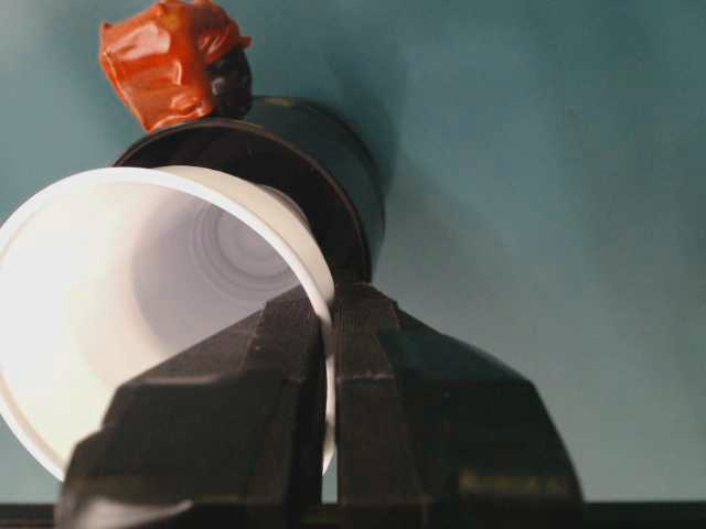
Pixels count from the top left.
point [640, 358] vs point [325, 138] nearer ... point [325, 138]
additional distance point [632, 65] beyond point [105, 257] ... 6 centimetres
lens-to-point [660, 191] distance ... 21 centimetres
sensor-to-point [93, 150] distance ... 23 centimetres
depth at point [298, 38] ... 21 centimetres
